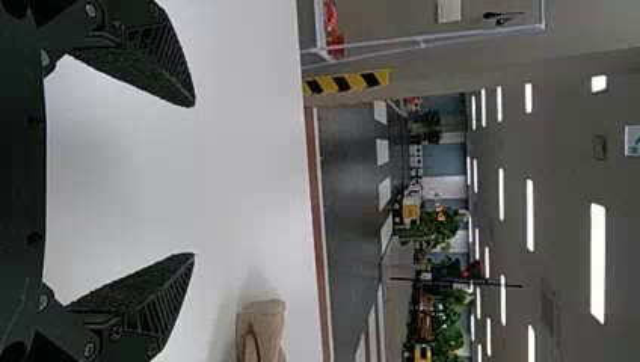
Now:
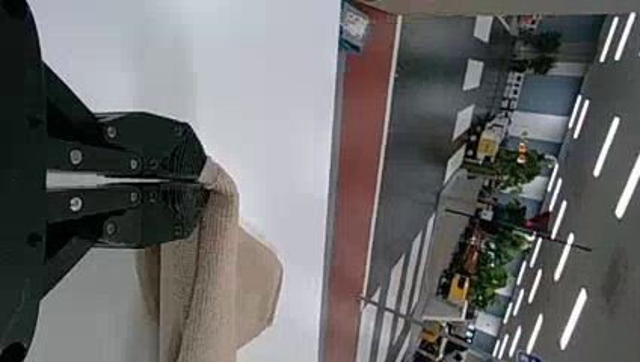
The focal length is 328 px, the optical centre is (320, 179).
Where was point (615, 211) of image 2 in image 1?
[527, 245]
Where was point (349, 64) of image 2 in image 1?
hidden
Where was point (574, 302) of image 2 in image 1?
[526, 342]
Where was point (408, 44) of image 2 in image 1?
[325, 131]
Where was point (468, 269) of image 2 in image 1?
[425, 336]
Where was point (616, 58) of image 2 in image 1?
[483, 125]
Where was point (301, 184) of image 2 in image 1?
[293, 243]
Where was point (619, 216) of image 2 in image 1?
[532, 248]
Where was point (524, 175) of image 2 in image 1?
[448, 231]
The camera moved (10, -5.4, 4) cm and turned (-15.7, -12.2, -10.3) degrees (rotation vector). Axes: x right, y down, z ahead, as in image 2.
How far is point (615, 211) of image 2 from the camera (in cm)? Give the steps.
Same point in image 1: (527, 245)
Lens distortion: small
Without the rotation = (527, 245) rotated by (15.7, 12.2, 10.3) degrees = (621, 205)
Shift in x = 621 − 615 = 6 px, too small to triangulate
Depth by eye ≈ 526.3 cm
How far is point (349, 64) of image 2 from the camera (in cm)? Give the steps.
Same point in image 1: hidden, so can't triangulate
Depth by eye ≈ 217.9 cm
